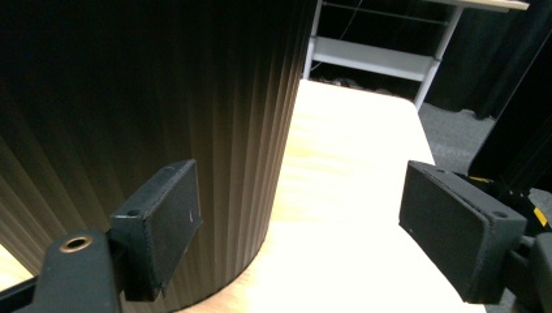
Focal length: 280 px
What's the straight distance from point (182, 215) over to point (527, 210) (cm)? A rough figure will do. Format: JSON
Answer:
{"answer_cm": 149}
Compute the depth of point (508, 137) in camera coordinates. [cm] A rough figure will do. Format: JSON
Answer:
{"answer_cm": 109}
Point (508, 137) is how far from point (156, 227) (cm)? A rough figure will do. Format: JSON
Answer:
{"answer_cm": 139}
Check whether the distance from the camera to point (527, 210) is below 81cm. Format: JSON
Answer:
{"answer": false}
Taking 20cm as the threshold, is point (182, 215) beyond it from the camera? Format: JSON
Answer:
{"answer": false}
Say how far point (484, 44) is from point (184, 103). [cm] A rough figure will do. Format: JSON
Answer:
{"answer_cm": 214}
